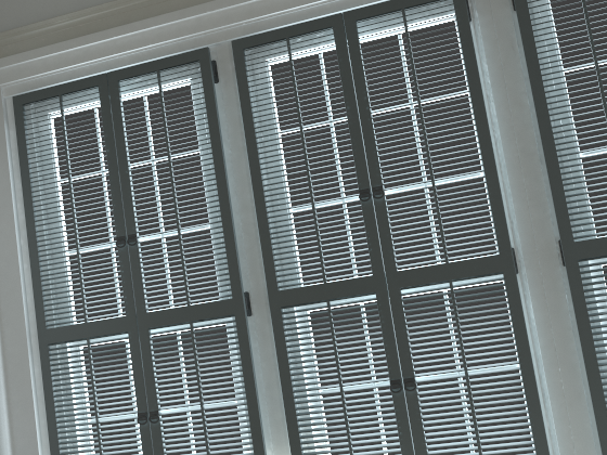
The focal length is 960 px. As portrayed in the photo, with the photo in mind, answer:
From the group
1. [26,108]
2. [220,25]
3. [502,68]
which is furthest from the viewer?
[26,108]

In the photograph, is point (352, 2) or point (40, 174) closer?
point (352, 2)

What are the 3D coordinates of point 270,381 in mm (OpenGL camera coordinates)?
(-122, -563, -3506)

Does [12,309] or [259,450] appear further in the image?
[12,309]

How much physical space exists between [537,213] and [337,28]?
966 millimetres

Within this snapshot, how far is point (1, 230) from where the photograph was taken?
3.82 metres

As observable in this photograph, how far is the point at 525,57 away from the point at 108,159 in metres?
1.58

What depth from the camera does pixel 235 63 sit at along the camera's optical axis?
3603 mm

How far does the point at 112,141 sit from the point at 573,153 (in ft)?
5.56

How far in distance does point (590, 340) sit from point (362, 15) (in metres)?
1.37

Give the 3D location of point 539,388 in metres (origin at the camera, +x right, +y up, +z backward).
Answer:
(0.78, -0.54, -3.28)

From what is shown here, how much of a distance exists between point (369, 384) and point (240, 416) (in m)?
0.48

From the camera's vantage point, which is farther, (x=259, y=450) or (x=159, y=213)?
(x=159, y=213)

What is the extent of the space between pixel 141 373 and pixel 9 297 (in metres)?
0.66

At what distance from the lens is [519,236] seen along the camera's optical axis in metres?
3.34

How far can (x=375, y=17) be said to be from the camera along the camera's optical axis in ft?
11.4

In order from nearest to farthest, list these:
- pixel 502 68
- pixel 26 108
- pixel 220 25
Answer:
1. pixel 502 68
2. pixel 220 25
3. pixel 26 108

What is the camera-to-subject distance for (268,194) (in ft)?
11.8

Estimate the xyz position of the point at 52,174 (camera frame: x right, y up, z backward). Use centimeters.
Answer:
(-102, 21, -384)

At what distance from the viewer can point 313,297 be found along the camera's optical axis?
135 inches

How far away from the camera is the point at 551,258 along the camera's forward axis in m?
3.30

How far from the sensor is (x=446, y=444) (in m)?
3.28

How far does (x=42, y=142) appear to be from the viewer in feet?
12.7
